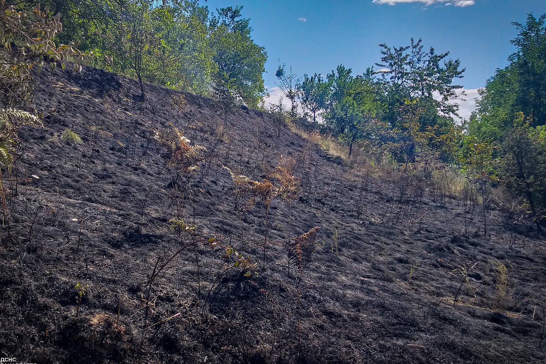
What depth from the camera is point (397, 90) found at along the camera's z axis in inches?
853

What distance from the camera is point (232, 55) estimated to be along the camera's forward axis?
26.7m

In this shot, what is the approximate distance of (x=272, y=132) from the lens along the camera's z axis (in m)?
13.7

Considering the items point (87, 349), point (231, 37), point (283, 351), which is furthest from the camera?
point (231, 37)

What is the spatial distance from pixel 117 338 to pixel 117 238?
1.22 meters

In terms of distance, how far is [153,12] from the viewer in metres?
10.2

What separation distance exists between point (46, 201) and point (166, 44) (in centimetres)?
840

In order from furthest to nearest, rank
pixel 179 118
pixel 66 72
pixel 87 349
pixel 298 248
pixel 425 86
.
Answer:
1. pixel 425 86
2. pixel 179 118
3. pixel 66 72
4. pixel 298 248
5. pixel 87 349

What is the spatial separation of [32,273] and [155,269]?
2.65ft

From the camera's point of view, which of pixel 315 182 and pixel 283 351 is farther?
pixel 315 182

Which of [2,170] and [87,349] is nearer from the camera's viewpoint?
[87,349]

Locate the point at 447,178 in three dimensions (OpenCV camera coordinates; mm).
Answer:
(6637, -146, 11344)

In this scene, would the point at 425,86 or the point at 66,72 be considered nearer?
the point at 66,72

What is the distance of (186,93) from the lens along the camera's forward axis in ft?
38.1

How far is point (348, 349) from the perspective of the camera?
7.14ft

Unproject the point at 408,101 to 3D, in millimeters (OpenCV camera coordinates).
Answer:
(6288, -3739, 13752)

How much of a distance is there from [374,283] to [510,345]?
1.23 metres

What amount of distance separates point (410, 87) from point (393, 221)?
18597 mm

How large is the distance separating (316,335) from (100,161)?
4120 millimetres

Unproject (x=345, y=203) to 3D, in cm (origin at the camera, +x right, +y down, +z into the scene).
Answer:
(172, 51, 702)

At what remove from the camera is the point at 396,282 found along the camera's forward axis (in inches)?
138

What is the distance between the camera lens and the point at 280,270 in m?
3.14

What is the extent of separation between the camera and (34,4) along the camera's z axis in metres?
8.82
